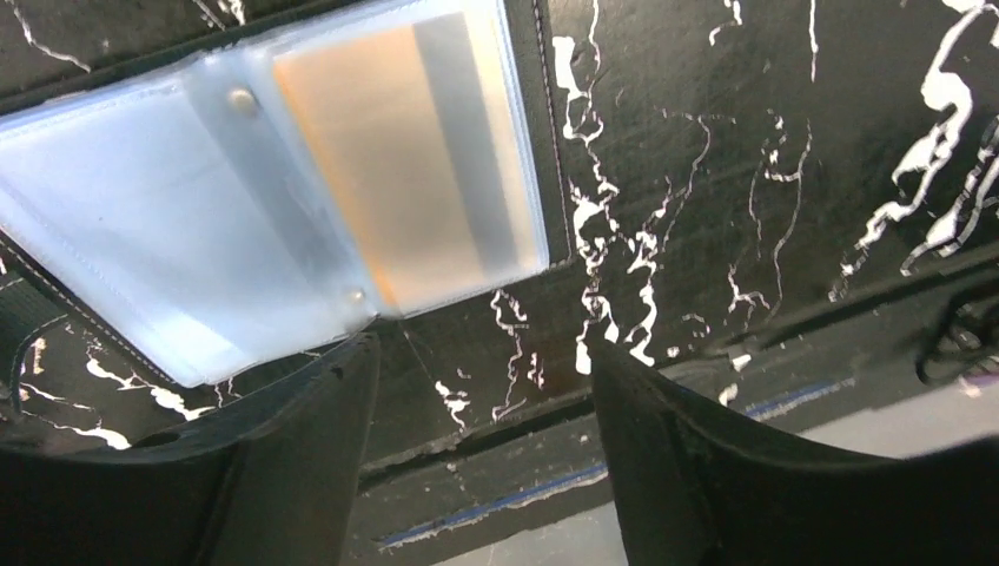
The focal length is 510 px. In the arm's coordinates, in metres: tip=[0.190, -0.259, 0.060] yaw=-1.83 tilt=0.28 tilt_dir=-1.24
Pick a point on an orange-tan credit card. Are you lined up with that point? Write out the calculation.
Orange-tan credit card: at (354, 165)
Going straight down, the gripper lands at: (460, 279)
Offset right in the image ~ -0.029 m
Offset up in the image ~ 0.045 m
Image right, in the arm's axes = (cos(yaw), sin(yaw)) = (cos(-1.83), sin(-1.83)) = (-0.256, -0.967)
Image up, in the arm's axes = (-sin(yaw), cos(yaw)) = (0.967, -0.256)
Move = offset right * image right + offset up * image up = -0.029 * (-0.256, -0.967) + 0.045 * (0.967, -0.256) = (0.051, 0.017) m
Target = tip + move = (0.190, -0.259) + (0.051, 0.017) = (0.241, -0.242) m
Length of the move = sqrt(0.051**2 + 0.017**2) = 0.054 m
Lined up (within 0.02 m)? 0.054 >= 0.02, so no
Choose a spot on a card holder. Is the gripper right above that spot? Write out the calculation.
Card holder: at (253, 189)
Going straight down, the gripper lands at: (460, 279)
Offset right in the image ~ -0.056 m
Offset up in the image ~ 0.042 m
Image right, in the arm's axes = (cos(yaw), sin(yaw)) = (cos(-1.83), sin(-1.83)) = (-0.256, -0.967)
Image up, in the arm's axes = (-sin(yaw), cos(yaw)) = (0.967, -0.256)
Move = offset right * image right + offset up * image up = -0.056 * (-0.256, -0.967) + 0.042 * (0.967, -0.256) = (0.055, 0.043) m
Target = tip + move = (0.190, -0.259) + (0.055, 0.043) = (0.245, -0.216) m
Length of the move = sqrt(0.055**2 + 0.043**2) = 0.070 m
Lined up (within 0.02 m)? 0.070 >= 0.02, so no
